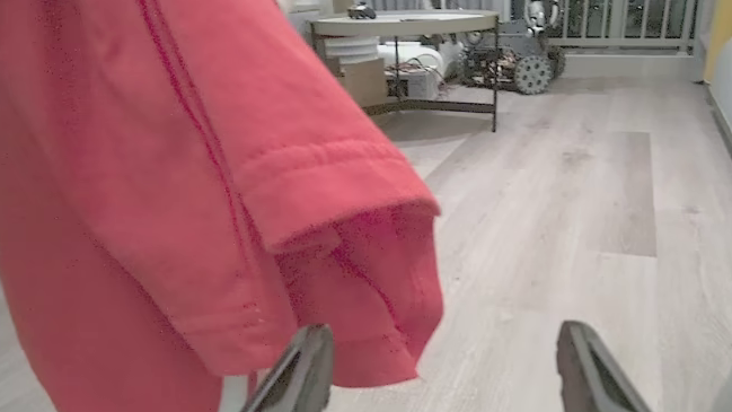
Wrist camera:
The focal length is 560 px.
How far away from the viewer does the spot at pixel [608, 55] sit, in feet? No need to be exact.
Around 12 ft.
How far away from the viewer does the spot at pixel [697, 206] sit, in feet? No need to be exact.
Around 5 ft.
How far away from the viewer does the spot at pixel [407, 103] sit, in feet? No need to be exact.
Around 9 ft.
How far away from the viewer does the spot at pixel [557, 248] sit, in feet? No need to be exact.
Around 4 ft.
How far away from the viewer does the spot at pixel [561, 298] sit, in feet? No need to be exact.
Around 4 ft.
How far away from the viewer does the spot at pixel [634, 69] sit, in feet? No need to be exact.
Around 12 ft.
